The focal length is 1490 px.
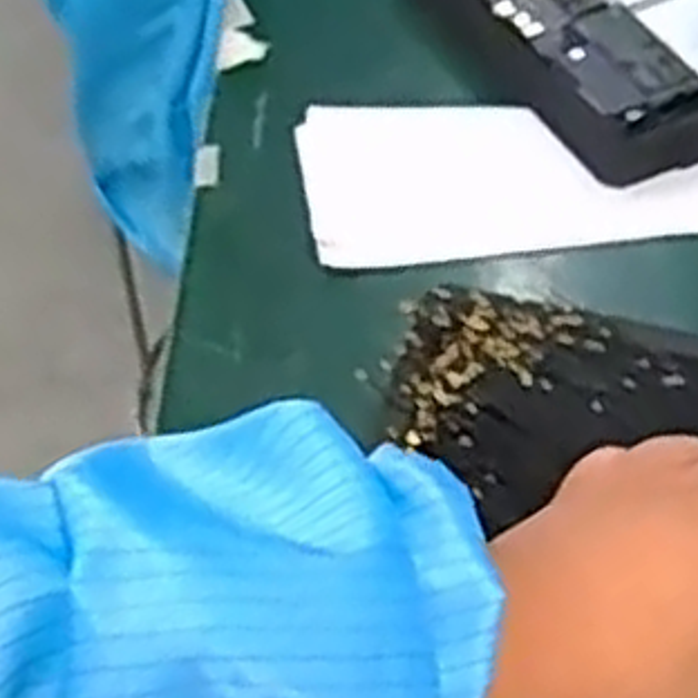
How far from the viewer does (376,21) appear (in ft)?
1.990

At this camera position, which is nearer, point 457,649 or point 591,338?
point 457,649

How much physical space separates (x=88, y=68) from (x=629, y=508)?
79.4 cm

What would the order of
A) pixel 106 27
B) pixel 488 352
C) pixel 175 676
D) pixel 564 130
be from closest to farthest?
pixel 175 676, pixel 488 352, pixel 564 130, pixel 106 27

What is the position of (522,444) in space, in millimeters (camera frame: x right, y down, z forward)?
(53, 29, 450)

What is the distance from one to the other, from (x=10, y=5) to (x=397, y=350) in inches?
52.80

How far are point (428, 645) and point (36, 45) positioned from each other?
1430 mm

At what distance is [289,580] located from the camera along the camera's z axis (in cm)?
29.0

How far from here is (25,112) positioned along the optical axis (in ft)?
5.354

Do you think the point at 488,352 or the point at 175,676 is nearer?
the point at 175,676

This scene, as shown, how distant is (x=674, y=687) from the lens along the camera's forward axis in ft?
1.130

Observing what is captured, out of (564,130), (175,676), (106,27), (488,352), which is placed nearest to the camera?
(175,676)

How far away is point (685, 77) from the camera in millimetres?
541

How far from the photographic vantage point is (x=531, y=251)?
517 mm

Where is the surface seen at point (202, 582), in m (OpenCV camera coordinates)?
(-0.027, 0.044, 0.284)

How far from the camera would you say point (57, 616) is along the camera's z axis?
27.6cm

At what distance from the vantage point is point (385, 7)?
0.613 m

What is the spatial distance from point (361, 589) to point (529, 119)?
0.987ft

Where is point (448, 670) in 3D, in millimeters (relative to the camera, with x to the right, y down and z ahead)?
(20, 66, 302)

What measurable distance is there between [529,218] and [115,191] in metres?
0.774

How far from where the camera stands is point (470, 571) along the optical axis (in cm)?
31.2

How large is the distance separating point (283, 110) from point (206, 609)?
321mm

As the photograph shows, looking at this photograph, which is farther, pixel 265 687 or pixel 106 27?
pixel 106 27
